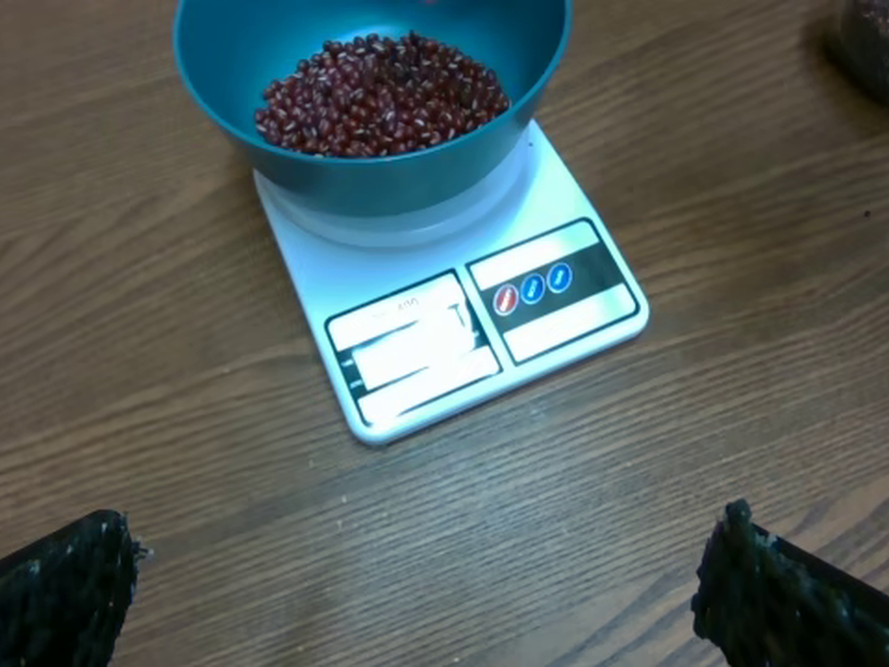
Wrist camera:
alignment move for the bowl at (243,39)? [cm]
left: 9.0 / up: 7.3

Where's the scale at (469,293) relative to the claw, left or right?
right

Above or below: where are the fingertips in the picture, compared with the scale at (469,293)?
below

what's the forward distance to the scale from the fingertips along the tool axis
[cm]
19.7

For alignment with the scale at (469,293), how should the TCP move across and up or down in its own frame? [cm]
right: 1.9 / down: 3.7

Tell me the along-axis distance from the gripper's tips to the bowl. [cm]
25.1

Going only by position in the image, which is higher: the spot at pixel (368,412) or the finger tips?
the spot at pixel (368,412)

